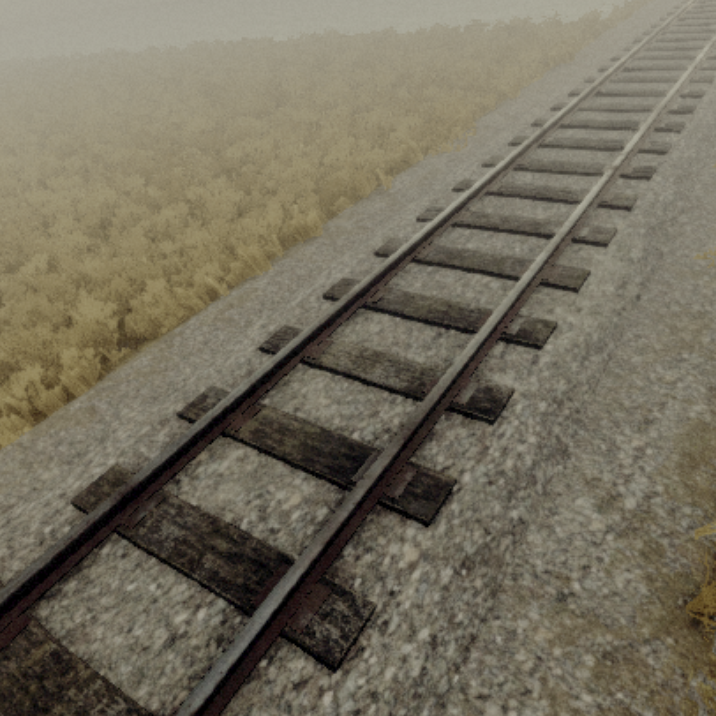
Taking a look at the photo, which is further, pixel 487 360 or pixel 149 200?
pixel 149 200

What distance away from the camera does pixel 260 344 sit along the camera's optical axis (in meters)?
6.01

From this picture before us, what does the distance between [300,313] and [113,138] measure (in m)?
12.8

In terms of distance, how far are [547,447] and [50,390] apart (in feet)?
17.0

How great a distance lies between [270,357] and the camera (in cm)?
580

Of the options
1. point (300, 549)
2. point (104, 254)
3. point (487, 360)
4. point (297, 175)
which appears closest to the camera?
point (300, 549)

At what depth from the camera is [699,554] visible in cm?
405

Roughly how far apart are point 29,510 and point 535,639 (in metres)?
3.84

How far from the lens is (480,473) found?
4.39 metres

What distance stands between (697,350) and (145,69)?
26.7 meters

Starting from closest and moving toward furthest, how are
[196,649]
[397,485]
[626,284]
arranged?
[196,649], [397,485], [626,284]

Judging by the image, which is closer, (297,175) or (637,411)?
(637,411)

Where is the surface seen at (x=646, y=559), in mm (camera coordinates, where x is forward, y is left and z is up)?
(3936, -1893, -1368)

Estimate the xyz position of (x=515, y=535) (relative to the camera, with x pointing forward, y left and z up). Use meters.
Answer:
(4.05, -1.09, -1.26)

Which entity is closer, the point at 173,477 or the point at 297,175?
the point at 173,477

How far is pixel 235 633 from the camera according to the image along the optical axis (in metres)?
3.31

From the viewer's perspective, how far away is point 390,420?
4923 millimetres

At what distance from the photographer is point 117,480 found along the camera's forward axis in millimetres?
4329

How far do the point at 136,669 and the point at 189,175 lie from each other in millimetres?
11361

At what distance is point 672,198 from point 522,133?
378cm

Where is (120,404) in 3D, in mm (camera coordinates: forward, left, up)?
(5487, 2439, -484)

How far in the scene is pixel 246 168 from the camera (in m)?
12.3

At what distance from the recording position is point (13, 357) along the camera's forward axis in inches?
269
